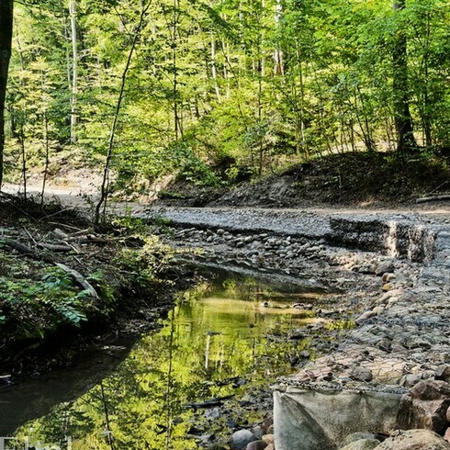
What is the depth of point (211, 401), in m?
4.137
